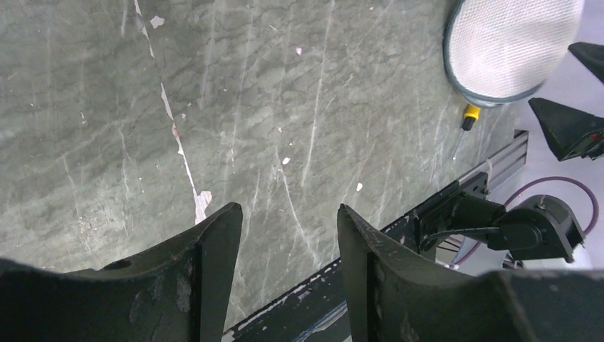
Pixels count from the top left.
Measured from the camera, point (294, 36) is 25.4 centimeters away.
Measured from the camera, point (109, 241) is 20.4 centimeters away.
Measured from the camera, point (397, 249) is 8.9 centimeters away.
Measured from the camera, point (110, 28) is 17.9 centimeters away.
Measured from the camera, point (307, 318) is 33.8 centimeters away.
Measured from the camera, point (277, 256) is 29.5 centimeters away.
